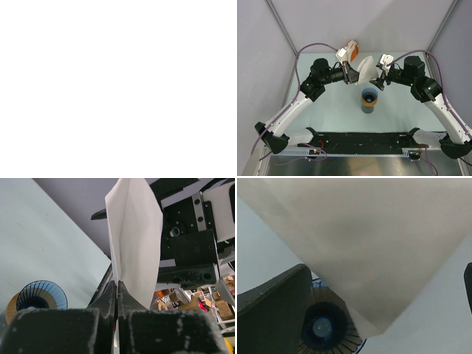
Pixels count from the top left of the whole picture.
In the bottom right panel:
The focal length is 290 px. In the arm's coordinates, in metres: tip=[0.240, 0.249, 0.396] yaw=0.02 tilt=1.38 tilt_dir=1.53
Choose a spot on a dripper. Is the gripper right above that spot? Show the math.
Dripper: pixel (323, 330)
Spot straight below the gripper: (386, 269)
Error right in the image ≈ -0.008 m
Error up in the image ≈ 0.009 m, ignoring height (the point only appears below the landing spot because of the viewpoint)
Image right, in the arm's axes = (cos(yaw), sin(yaw)) = (cos(0.02), sin(0.02)) = (1.000, 0.020)
Image up, in the arm's axes = (-sin(yaw), cos(yaw)) = (-0.020, 1.000)
Move = error right · image right + error up · image up = -0.008 · (1.000, 0.020) + 0.009 · (-0.020, 1.000) = (-0.008, 0.009) m
Target = tip + move = (0.240, 0.249) + (-0.008, 0.009) = (0.232, 0.258) m
Distance to move = √((-0.008)² + 0.009²) = 0.012 m
Lined up (within 0.02 m)? 0.012 < 0.02, so yes
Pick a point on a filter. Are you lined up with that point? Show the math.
Filter: pixel (379, 199)
Spot straight below the gripper: (386, 269)
Error right in the image ≈ -0.018 m
Error up in the image ≈ 0.006 m
Image right, in the arm's axes = (cos(yaw), sin(yaw)) = (cos(0.02), sin(0.02)) = (1.000, 0.020)
Image up, in the arm's axes = (-sin(yaw), cos(yaw)) = (-0.020, 1.000)
Move = error right · image right + error up · image up = -0.018 · (1.000, 0.020) + 0.006 · (-0.020, 1.000) = (-0.018, 0.006) m
Target = tip + move = (0.240, 0.249) + (-0.018, 0.006) = (0.222, 0.255) m
Distance to move = √((-0.018)² + 0.006²) = 0.019 m
Lined up (within 0.02 m)? 0.019 < 0.02, so yes
